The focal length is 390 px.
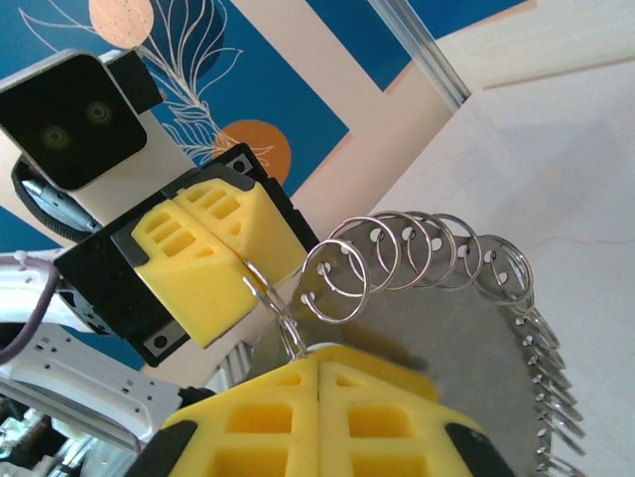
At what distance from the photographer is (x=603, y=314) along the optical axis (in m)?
0.339

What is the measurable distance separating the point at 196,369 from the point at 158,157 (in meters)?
0.748

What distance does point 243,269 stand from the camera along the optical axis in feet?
0.358

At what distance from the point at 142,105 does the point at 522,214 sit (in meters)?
0.467

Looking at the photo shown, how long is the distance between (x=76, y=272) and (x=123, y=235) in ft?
0.107

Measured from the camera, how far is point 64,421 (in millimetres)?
653

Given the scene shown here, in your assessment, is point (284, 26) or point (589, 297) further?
point (284, 26)

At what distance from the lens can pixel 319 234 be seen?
2.776 feet

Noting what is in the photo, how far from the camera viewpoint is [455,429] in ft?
0.202

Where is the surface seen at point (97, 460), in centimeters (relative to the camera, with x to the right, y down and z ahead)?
(-55.1, 56.1, 97.6)

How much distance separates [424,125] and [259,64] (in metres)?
0.383

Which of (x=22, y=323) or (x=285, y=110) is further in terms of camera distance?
(x=285, y=110)

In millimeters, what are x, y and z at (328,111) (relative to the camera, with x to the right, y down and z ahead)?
(27, -259, 799)

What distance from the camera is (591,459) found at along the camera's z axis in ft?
0.918

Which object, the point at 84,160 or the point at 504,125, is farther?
the point at 504,125

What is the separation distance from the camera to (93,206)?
16.2 cm

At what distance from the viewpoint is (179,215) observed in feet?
0.455
